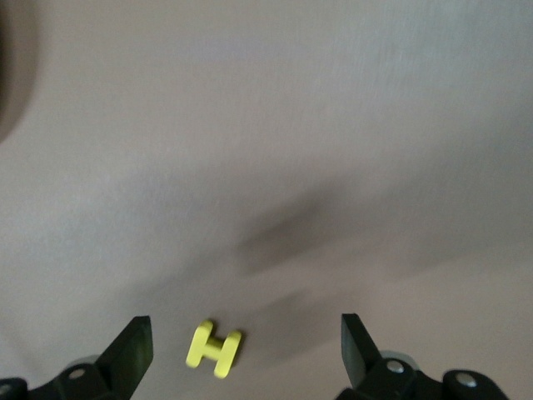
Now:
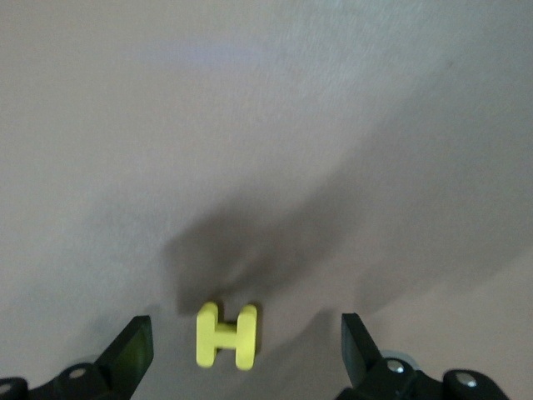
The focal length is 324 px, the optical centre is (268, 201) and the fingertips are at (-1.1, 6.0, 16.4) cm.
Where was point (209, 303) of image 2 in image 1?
[206, 321]
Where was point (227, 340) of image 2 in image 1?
[214, 353]
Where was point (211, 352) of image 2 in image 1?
[199, 357]
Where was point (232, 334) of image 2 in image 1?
[218, 350]
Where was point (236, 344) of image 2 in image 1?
[220, 357]
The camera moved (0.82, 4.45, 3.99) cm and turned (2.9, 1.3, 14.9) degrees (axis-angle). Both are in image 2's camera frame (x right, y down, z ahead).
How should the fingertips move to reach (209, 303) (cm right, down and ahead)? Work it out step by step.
In image 1: (206, 321)
Lens distortion: small
Without the rotation = (206, 321) rotated by (-2.9, -1.3, -14.9) degrees = (233, 354)
Shift in y = 354 - 303 = 51 px
Pixels from centre = 354 - 201 = 153 px
Depth = (focal length · move down - pixels from centre · move ahead) / shift = (324 · 4.45 - 153 · 3.99) / 51 = (1441.8 - 610.47) / 51 = 831.33 / 51 = 16.3 cm
Right of the camera = (x - centre x) · depth / focal length = (209 - 268) · 16.3 / 324 = -3.0 cm
Down from the camera = (y - centre y) · depth / focal length = (303 - 201) · 16.3 / 324 = 5.1 cm
Offset = (right, down, depth) - fingertips = (-3.0, 5.1, 16.3) - (-1.1, 6.0, 16.4) = (-1.9, -0.9, -0.1) cm
Would the fingertips close on that exact spot? yes
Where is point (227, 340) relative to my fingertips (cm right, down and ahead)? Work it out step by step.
In image 1: (214, 353)
Lens distortion: small
Without the rotation = (214, 353) rotated by (-2.9, -1.3, -14.9) degrees = (249, 384)
Shift in y = 384 - 340 = 44 px
Pixels from centre = 384 - 201 = 183 px
Depth = (focal length · move down - pixels from centre · move ahead) / shift = (324 · 4.45 - 183 · 3.99) / 44 = (1441.8 - 730.17) / 44 = 711.63 / 44 = 16.2 cm
Right of the camera = (x - centre x) · depth / focal length = (227 - 268) · 16.2 / 324 = -2.0 cm
Down from the camera = (y - centre y) · depth / focal length = (340 - 201) · 16.2 / 324 = 6.9 cm
Offset = (right, down, depth) - fingertips = (-2.0, 6.9, 16.2) - (-1.1, 6.0, 16.4) = (-0.9, 0.9, -0.2) cm
Would the fingertips close on that exact spot? yes
